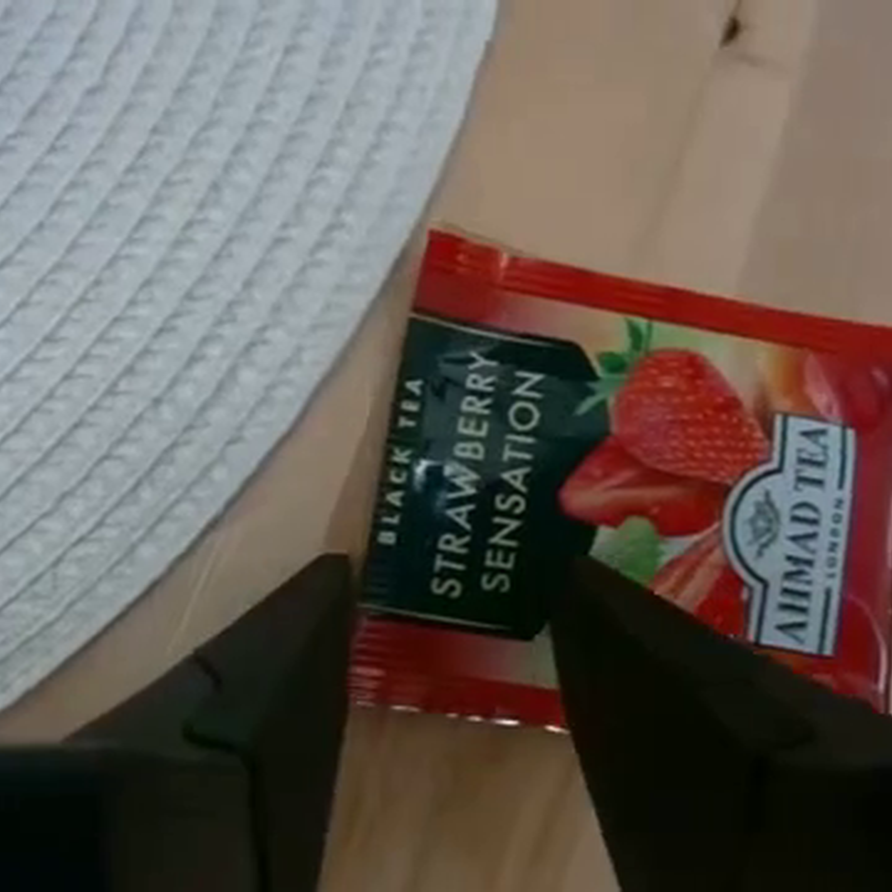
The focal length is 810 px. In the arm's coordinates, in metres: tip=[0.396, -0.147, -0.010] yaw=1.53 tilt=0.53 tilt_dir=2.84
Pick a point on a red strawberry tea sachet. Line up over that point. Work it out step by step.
Red strawberry tea sachet: pixel (638, 506)
Where the gripper would land: (457, 592)
Error right in the image: about 0.025 m
Error up in the image: about 0.012 m
Image right, in the arm's axes = (cos(yaw), sin(yaw)) = (cos(1.53), sin(1.53)) = (0.041, 0.999)
Image up, in the arm's axes = (-sin(yaw), cos(yaw)) = (-0.999, 0.041)
Move = error right * image right + error up * image up = 0.025 * (0.041, 0.999) + 0.012 * (-0.999, 0.041) = (-0.011, 0.025) m
Goal = tip + move = (0.396, -0.147) + (-0.011, 0.025) = (0.385, -0.122) m
Distance to move = sqrt((-0.011)^2 + 0.025^2) = 0.027 m
Already lined up (within 0.02 m)? 0.027 >= 0.02, so no
